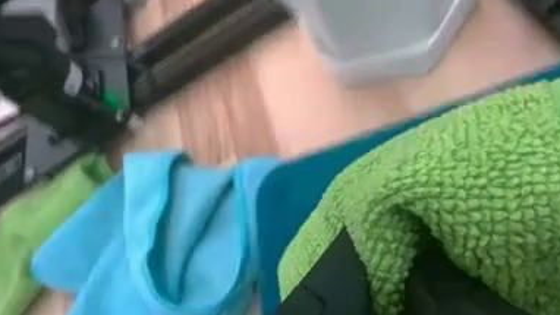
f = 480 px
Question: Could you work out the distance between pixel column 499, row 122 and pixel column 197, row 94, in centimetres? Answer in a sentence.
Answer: The segment joining pixel column 499, row 122 and pixel column 197, row 94 has a length of 36.7 centimetres.

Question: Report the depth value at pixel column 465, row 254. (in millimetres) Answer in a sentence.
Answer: Pixel column 465, row 254 appears at a camera distance of 74 millimetres.

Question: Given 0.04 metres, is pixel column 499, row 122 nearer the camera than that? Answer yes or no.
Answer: no

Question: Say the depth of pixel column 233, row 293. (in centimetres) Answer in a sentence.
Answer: Along the camera's viewing axis, pixel column 233, row 293 is 27.5 centimetres out.

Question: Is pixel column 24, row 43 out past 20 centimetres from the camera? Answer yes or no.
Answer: yes

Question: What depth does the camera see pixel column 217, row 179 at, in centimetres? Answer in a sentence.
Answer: The distance from the camera to pixel column 217, row 179 is 32.5 centimetres.

